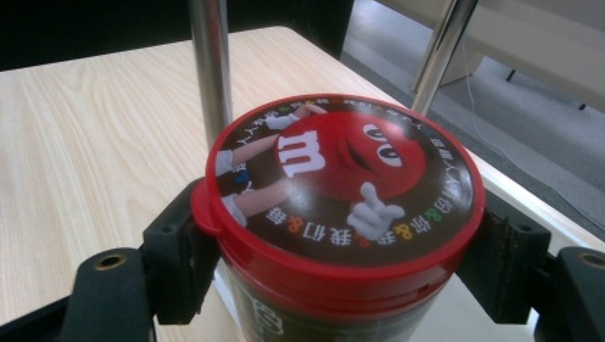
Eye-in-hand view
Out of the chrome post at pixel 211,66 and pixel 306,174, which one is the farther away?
The chrome post at pixel 211,66
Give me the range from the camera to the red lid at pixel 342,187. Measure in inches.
2.8 in
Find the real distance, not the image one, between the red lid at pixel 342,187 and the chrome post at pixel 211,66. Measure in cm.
6.8 cm
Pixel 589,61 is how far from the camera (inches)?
43.0 in
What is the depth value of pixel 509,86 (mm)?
1904 mm
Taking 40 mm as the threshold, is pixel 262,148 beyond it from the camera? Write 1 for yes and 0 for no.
1
